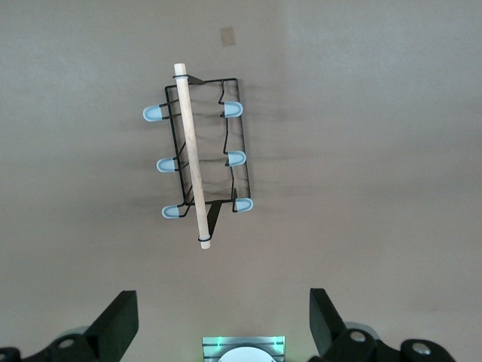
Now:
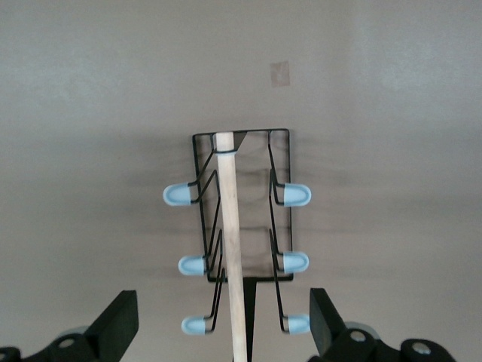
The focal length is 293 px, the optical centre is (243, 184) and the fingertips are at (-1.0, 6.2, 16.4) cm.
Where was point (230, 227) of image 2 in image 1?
[188, 128]
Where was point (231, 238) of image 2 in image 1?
[189, 136]
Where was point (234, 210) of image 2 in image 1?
[190, 116]
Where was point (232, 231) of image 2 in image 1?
[189, 131]
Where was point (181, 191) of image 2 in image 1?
[155, 110]
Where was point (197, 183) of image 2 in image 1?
[167, 105]
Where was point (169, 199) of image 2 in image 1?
[146, 117]
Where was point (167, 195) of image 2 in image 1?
[145, 114]
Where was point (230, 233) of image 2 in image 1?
[188, 132]
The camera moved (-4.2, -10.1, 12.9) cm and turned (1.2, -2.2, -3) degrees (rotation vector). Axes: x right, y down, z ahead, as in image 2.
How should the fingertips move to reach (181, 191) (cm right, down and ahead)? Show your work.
In image 1: (155, 110)
Lens distortion: small
Corrected for the turn = (155, 110) rotated by (-1.2, 2.2, 3) degrees = (171, 113)
Disparity in y = 113 - 191 = -78 px
Pixels from centre = 113 - 184 = -71 px
Depth = (focal length * move down - pixels from centre * move ahead) / disparity = (293 * (-10.1) - (-71) * 12.9) / (-78) = (-2959.3 - (-915.9)) / (-78) = -2043.4 / (-78) = 26.2 cm
Right of the camera = (x - centre x) * depth / focal length = (181 - 243) * 26.2 / 293 = -5.5 cm
Down from the camera = (y - centre y) * depth / focal length = (191 - 184) * 26.2 / 293 = 0.6 cm
From the fingertips = (right, down, depth) - fingertips = (-5.5, 0.6, 26.2) - (-1.0, 6.2, 16.4) = (-4.5, -5.6, 9.8) cm
Between the fingers? no
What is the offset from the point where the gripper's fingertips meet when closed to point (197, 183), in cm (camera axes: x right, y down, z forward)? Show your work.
In image 1: (167, 105)
Lens distortion: small
Corrected for the turn = (167, 105) rotated by (-1.2, 2.2, 3) degrees = (183, 109)
Disparity in y = 109 - 183 = -74 px
Pixels from centre = 109 - 184 = -75 px
Depth = (focal length * move down - pixels from centre * move ahead) / disparity = (293 * (-10.1) - (-75) * 12.9) / (-74) = (-2959.3 - (-967.5)) / (-74) = -1991.8 / (-74) = 26.9 cm
Right of the camera = (x - centre x) * depth / focal length = (197 - 243) * 26.9 / 293 = -4.2 cm
Down from the camera = (y - centre y) * depth / focal length = (183 - 184) * 26.9 / 293 = -0.1 cm
From the fingertips = (right, down, depth) - fingertips = (-4.2, -0.1, 26.9) - (-1.0, 6.2, 16.4) = (-3.2, -6.3, 10.5) cm
Between the fingers? no
